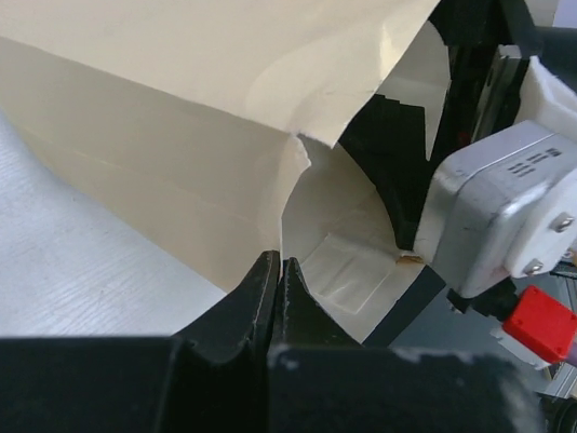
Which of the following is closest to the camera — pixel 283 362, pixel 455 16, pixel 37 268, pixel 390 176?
pixel 283 362

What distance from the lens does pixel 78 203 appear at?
334 mm

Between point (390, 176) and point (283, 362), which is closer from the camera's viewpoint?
point (283, 362)

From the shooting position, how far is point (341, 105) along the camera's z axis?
11.2 cm

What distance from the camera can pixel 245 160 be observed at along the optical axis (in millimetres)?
138

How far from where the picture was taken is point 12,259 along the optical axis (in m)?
0.309

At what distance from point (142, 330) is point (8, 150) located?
0.575 feet

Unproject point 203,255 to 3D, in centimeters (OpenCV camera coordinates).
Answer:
(-3.9, 1.8, 19.7)

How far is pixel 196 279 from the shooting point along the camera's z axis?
0.393m

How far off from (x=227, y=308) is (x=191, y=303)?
31.1 cm

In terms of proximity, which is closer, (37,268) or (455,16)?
(455,16)

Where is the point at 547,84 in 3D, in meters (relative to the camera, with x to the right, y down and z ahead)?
(0.081, -0.041, 0.130)

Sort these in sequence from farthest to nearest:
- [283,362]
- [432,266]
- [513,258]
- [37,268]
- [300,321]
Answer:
[37,268] > [432,266] > [513,258] > [300,321] > [283,362]

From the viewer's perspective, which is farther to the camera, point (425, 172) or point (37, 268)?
point (37, 268)

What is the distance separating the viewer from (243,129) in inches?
5.05

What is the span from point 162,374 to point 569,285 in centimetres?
99.7

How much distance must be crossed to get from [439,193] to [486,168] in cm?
1.4

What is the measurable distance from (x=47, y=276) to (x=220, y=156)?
9.81 inches

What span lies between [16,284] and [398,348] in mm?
442

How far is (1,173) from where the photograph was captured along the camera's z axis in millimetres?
304

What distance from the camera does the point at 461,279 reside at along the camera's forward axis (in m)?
0.122

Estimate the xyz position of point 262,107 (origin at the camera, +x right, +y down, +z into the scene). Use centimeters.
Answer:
(-0.8, -3.2, 12.3)

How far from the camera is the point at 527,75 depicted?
138mm
